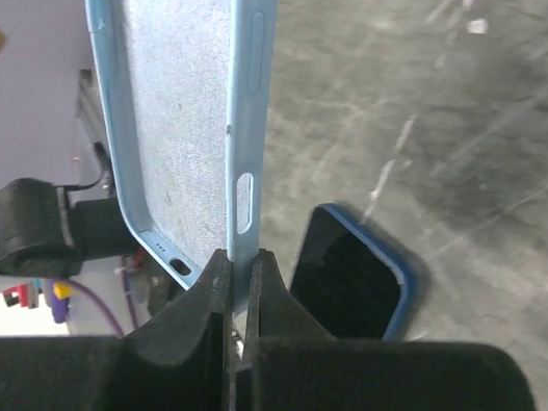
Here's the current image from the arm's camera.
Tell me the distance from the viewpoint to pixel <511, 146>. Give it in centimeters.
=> I'd say 17 cm.
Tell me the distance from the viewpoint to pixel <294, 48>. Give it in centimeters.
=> I'd say 26 cm.
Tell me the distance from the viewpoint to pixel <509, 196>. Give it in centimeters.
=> I'd say 17 cm.
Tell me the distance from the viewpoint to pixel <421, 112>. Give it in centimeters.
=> I'd say 20 cm.
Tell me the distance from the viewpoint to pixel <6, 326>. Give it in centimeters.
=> I'd say 267 cm.
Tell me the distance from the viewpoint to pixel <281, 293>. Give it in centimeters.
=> I'd say 10 cm.
